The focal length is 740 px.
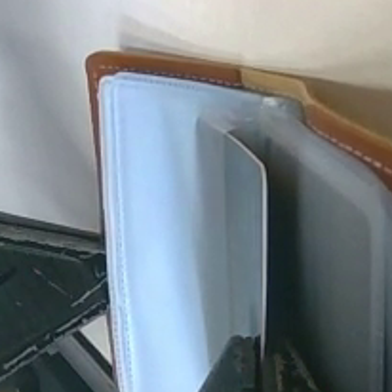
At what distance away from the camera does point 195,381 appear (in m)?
0.19

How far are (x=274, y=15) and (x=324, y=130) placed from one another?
0.103 ft

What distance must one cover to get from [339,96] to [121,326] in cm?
9.6

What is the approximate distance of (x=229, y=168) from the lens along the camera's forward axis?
0.503 feet

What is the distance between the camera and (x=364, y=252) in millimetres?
109

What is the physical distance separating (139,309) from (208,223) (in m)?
0.04

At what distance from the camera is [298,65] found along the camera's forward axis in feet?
0.48

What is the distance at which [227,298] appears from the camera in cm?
16.6

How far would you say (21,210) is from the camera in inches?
12.16

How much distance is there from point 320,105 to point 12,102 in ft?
0.59

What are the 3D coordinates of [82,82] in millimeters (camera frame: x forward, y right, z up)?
(233, -34, 34)

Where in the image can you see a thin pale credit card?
[235, 244]

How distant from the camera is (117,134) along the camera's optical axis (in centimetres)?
18.8

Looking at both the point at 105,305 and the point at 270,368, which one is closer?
the point at 270,368

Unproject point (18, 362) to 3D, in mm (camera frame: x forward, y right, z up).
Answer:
(207, -49, -46)

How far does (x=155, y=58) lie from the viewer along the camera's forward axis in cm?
18.4

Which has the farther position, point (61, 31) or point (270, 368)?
point (61, 31)
